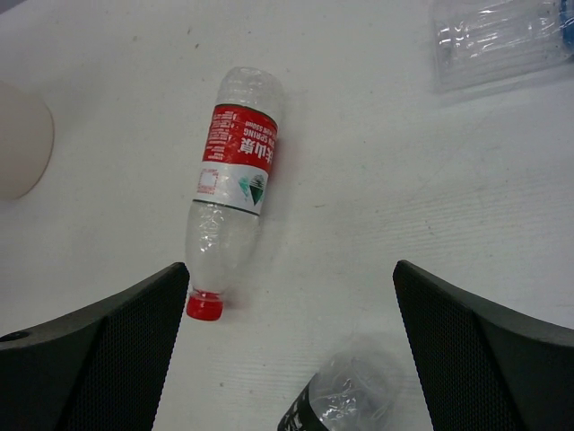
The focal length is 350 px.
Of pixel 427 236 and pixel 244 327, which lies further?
pixel 244 327

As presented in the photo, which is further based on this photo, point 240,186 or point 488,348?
point 240,186

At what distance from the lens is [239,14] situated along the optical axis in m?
0.393

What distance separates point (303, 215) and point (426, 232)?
108mm

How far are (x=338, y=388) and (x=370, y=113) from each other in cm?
22.9

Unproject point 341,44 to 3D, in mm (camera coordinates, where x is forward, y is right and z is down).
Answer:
(338, 45, -170)

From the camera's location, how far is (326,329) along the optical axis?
11.99 inches

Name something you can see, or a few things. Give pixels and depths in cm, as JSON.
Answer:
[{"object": "red-labelled bottle", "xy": [235, 171], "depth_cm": 29.6}, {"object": "counter", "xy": [359, 225], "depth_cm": 30.7}]

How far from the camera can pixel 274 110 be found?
31.8 cm

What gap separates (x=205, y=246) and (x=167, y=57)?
0.267 meters

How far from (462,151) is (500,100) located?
1.94 inches

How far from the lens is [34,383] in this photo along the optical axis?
6.3 centimetres

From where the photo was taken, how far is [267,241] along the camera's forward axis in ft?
1.110

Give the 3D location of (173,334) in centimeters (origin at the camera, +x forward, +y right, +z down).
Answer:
(13.2, -4.5, 4.3)

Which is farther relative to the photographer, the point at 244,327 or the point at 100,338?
the point at 244,327

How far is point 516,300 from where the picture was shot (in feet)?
0.833

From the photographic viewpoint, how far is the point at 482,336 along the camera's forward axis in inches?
3.13

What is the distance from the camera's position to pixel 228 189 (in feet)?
0.968
